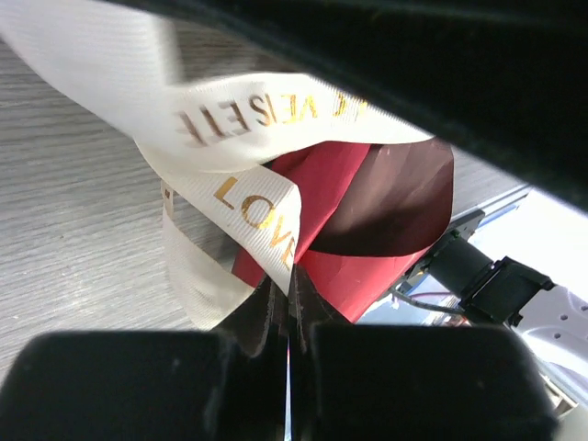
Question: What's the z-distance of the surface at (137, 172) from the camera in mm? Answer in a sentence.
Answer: Along the camera's viewing axis, the surface at (137, 172) is 144 millimetres out.

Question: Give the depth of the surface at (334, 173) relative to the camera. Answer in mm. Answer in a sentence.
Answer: Seen from the camera, the surface at (334, 173) lies at a depth of 147 millimetres.

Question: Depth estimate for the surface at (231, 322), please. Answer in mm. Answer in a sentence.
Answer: Along the camera's viewing axis, the surface at (231, 322) is 84 millimetres out.

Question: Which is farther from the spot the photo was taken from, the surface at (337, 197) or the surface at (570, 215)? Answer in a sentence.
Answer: Out of the surface at (337, 197) and the surface at (570, 215), the one further from the camera is the surface at (570, 215).

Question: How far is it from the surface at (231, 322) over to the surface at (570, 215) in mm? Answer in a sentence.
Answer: The distance separating the surface at (231, 322) and the surface at (570, 215) is roughly 719 millimetres.

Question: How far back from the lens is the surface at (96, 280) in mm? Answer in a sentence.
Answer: The camera depth at the surface at (96, 280) is 166 millimetres.

